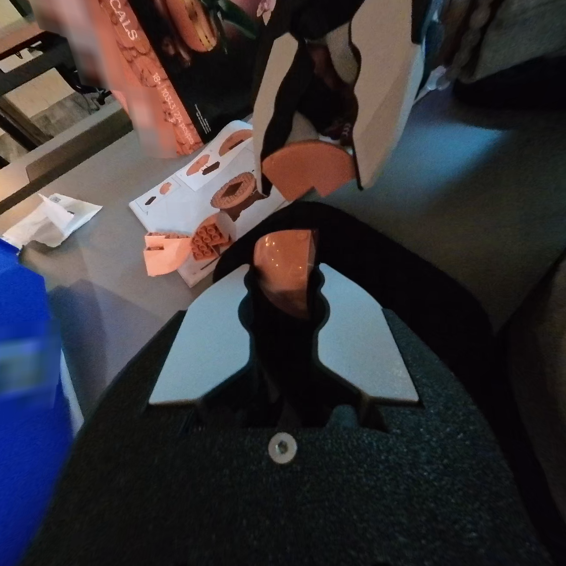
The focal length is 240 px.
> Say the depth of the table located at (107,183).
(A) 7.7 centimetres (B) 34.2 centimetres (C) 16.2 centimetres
B
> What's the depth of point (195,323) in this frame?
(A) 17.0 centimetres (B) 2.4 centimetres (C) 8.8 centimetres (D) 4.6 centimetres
C
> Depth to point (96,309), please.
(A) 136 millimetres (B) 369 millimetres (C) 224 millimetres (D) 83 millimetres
C
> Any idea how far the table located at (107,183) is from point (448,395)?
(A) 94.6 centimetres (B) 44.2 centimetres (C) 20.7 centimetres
B
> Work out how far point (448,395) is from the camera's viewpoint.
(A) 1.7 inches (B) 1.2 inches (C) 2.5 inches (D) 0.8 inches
C
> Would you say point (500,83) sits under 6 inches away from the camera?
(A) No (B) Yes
A
